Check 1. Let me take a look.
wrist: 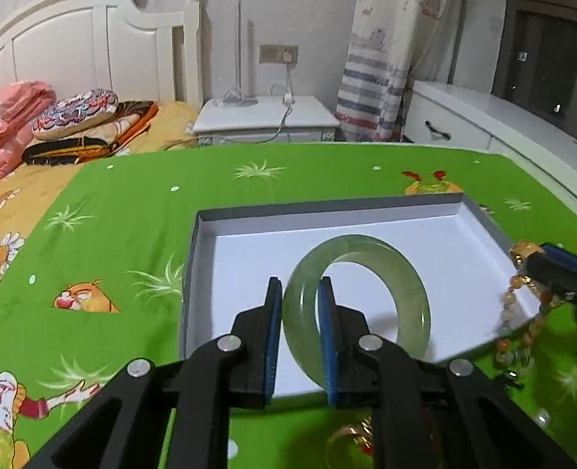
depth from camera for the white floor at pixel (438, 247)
269 millimeters
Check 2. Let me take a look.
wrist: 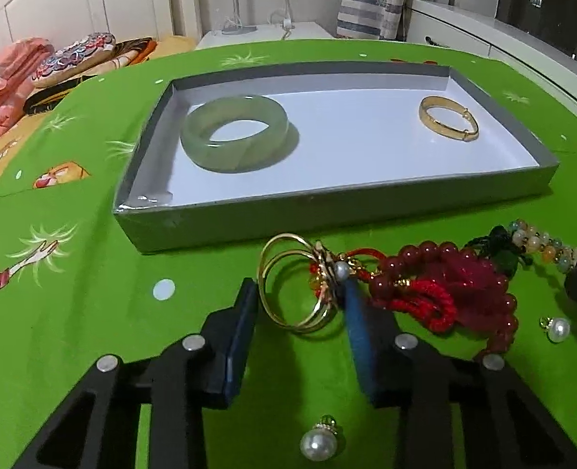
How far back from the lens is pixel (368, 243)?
153 millimeters
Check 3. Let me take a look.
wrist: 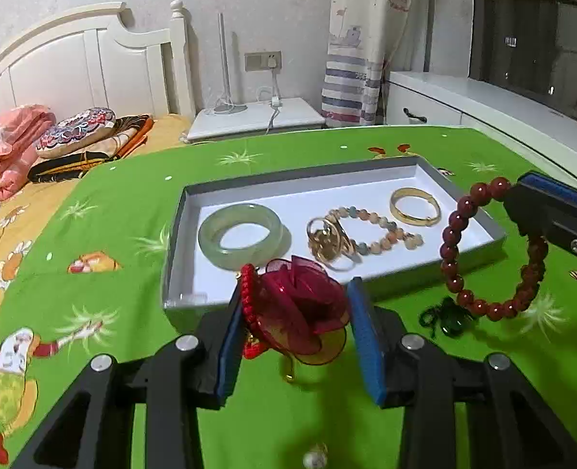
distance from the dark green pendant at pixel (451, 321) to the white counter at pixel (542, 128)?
489 millimeters
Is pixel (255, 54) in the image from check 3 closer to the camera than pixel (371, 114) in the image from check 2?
No
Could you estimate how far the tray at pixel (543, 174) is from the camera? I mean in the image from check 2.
150 millimeters
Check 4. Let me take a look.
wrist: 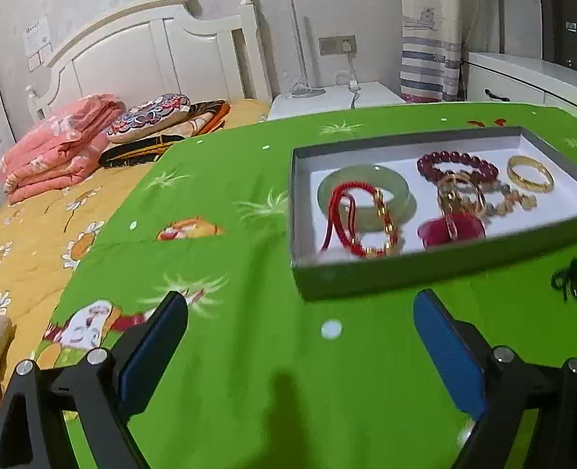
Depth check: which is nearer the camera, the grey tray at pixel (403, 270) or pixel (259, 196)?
The grey tray at pixel (403, 270)
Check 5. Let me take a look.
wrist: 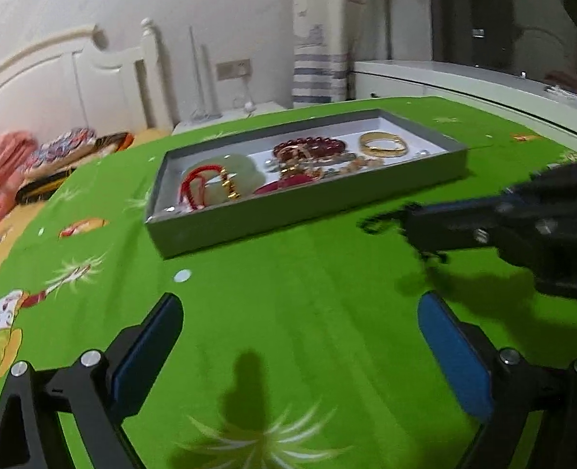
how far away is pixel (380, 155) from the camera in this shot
303 millimeters
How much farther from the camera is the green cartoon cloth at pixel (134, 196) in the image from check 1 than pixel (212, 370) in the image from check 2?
255 millimeters
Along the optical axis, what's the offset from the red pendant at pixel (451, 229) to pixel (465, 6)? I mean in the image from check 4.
413 millimeters
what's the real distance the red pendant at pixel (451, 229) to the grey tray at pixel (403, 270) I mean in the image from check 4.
46 millimeters
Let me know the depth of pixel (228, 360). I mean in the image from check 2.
78 millimeters
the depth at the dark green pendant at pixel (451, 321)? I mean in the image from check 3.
190 millimeters
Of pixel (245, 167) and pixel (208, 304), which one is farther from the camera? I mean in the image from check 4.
Pixel (245, 167)
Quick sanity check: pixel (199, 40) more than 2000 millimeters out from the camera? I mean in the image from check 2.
No
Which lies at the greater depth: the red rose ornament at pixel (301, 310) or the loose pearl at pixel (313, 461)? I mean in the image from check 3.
The loose pearl
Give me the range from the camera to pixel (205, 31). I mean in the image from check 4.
1095 millimeters
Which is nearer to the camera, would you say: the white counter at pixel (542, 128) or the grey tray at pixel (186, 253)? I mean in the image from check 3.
The grey tray
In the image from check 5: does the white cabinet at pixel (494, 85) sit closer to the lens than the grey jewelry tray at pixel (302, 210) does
No
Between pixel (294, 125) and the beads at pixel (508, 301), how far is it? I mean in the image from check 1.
934 millimeters
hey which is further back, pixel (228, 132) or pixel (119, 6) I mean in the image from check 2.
Pixel (119, 6)
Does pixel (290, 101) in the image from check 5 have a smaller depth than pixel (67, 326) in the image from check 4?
No
